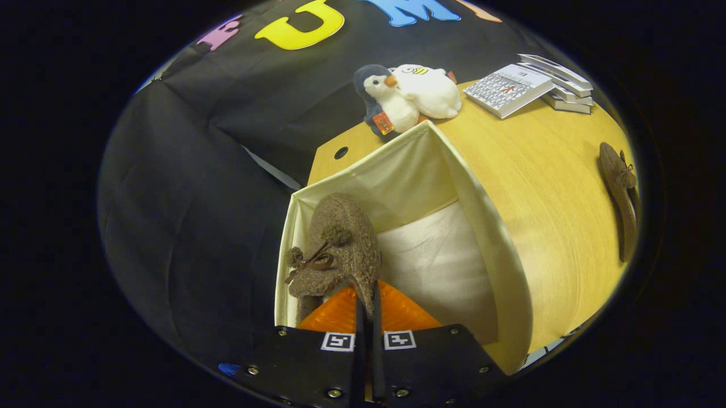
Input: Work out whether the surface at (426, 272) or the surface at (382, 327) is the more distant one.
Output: The surface at (426, 272).
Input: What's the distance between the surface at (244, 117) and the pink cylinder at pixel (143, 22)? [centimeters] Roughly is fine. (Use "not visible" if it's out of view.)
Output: not visible
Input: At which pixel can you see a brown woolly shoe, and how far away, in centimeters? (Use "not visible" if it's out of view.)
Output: (341, 243), 14 centimetres
